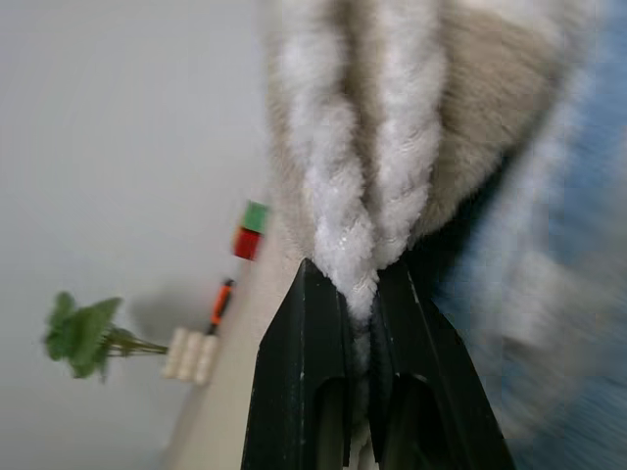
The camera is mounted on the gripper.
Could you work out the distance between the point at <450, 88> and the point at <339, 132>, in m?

0.024 m.

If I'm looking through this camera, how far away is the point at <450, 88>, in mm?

73 mm.

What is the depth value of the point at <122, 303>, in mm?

802 mm.

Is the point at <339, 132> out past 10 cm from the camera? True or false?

False.

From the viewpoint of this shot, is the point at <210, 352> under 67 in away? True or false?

True.

